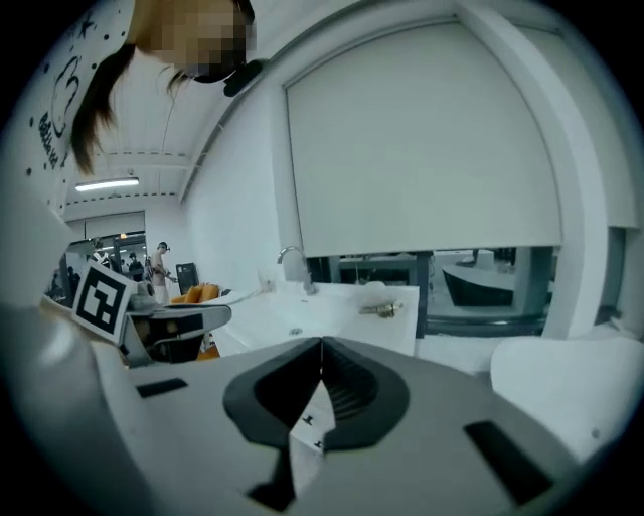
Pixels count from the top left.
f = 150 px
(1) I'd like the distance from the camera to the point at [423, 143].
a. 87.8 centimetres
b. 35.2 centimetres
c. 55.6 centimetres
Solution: c. 55.6 centimetres
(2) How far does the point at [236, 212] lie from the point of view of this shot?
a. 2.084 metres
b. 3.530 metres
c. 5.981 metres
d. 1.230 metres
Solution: d. 1.230 metres
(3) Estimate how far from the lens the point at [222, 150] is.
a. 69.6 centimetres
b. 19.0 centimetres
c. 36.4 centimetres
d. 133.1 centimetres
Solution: d. 133.1 centimetres
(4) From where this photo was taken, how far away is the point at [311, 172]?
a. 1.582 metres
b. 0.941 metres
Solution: b. 0.941 metres
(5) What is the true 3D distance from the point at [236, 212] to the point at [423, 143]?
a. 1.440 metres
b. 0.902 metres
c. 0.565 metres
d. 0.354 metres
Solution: a. 1.440 metres
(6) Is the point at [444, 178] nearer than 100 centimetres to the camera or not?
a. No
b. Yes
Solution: b. Yes
